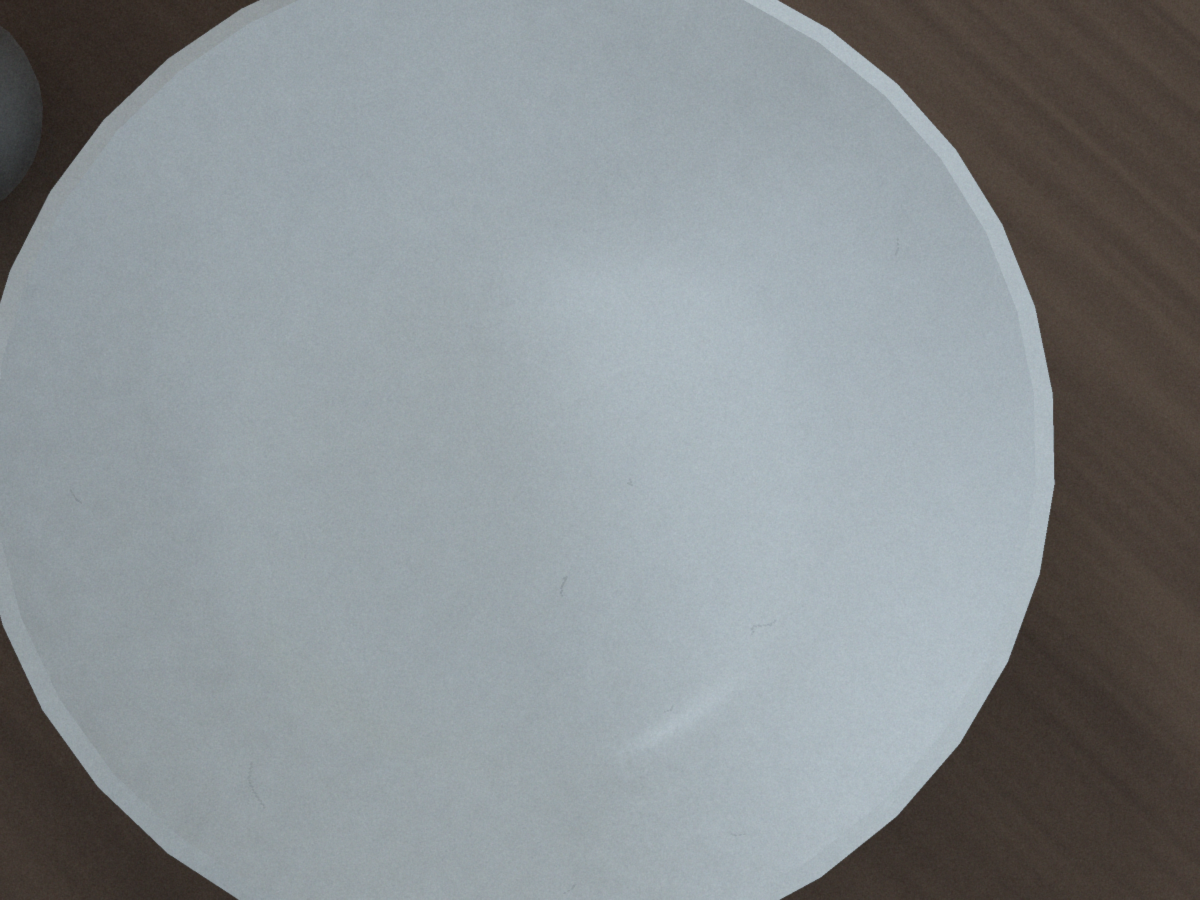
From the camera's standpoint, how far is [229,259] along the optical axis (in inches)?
16.33

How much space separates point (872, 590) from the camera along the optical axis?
15.67 inches

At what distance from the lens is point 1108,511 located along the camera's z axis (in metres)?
0.417

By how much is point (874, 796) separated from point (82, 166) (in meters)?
0.164

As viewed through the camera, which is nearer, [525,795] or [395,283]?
[525,795]

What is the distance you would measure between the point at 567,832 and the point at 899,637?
0.062 m

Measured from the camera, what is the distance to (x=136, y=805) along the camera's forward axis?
1.193 ft

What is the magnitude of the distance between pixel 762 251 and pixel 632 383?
3.2cm

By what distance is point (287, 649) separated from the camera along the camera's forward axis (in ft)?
1.325

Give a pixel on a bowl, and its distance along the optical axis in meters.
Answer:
(517, 451), 0.416 meters

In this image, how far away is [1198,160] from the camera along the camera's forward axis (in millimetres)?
436

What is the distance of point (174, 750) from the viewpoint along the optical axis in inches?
14.93

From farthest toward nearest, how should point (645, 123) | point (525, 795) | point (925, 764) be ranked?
point (645, 123), point (525, 795), point (925, 764)

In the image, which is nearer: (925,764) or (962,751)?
(925,764)

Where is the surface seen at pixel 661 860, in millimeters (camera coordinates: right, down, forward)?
(10, 65, 377)

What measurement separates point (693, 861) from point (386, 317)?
4.44 inches

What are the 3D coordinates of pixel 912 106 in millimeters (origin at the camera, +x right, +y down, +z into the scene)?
(52, -57, 397)

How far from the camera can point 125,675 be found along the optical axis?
383 mm
